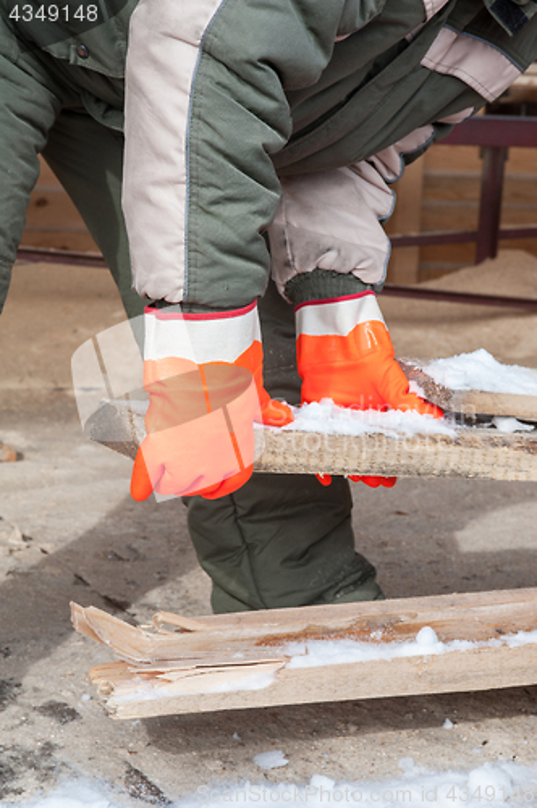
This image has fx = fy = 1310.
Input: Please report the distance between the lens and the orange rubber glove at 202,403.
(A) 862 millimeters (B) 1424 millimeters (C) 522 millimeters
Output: (B)
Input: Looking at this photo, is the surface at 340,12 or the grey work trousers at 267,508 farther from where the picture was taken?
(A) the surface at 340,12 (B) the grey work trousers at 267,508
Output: (B)
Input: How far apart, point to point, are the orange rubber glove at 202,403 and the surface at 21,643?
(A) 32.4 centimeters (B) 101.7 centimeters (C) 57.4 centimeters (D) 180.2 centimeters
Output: (C)
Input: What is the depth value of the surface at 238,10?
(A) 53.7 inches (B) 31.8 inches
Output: (A)
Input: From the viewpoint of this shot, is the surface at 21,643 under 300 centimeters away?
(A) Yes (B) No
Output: (A)
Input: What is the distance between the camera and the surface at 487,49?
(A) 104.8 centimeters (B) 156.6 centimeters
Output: (B)
